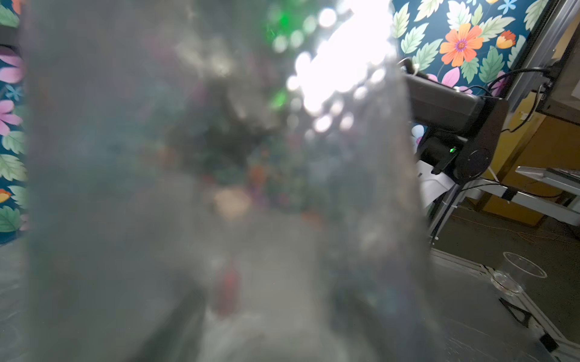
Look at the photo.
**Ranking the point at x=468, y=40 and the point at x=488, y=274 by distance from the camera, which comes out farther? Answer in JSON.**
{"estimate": "point at x=488, y=274"}

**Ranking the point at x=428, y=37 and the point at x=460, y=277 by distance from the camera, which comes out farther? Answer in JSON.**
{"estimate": "point at x=460, y=277"}

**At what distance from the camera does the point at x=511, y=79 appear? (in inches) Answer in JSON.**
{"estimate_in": 19.6}

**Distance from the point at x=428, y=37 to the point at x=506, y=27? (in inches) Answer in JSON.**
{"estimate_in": 6.3}

